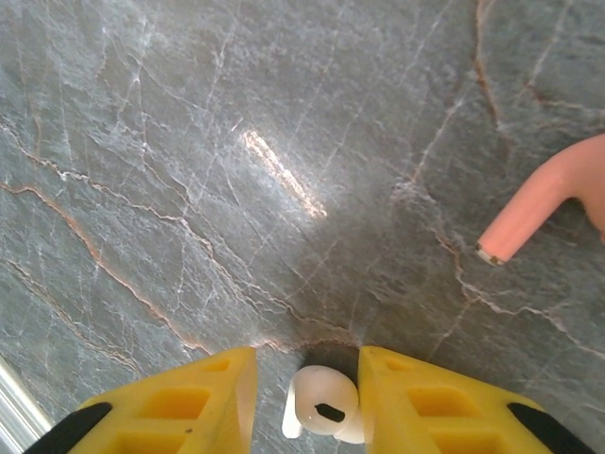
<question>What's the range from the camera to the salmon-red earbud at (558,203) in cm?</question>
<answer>6.1</answer>
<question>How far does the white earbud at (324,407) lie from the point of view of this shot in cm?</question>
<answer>8.7</answer>
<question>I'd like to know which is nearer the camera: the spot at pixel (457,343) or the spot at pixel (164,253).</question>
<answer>spot at pixel (457,343)</answer>
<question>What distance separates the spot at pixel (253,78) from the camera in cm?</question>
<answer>8.2</answer>
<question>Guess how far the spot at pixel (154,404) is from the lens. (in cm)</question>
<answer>6.8</answer>
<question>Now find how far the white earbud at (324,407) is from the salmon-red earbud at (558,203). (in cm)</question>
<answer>6.6</answer>
